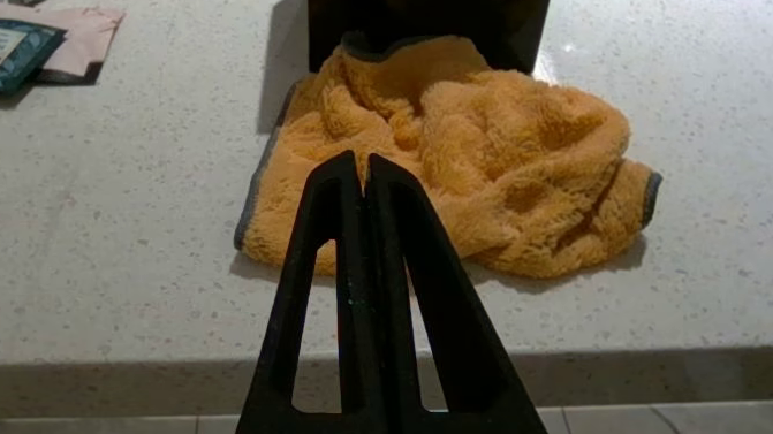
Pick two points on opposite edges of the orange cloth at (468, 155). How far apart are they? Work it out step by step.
True size ≈ 17.6 cm
Edges: (267, 146), (642, 164)
Size in the image = √((642 - 267)² + (164 - 146)²) = 375 px
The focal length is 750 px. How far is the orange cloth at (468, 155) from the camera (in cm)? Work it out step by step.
Depth = focal length × true size / size in the image = 750 × 17.6 / 375 = 35.2 cm
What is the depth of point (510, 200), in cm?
33.1
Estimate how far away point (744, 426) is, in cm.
115.8
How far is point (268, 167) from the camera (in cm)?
35.8
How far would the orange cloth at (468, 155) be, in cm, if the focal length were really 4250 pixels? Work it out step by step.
Depth = focal length × true size / size in the image = 4250 × 17.6 / 375 = 199.5 cm
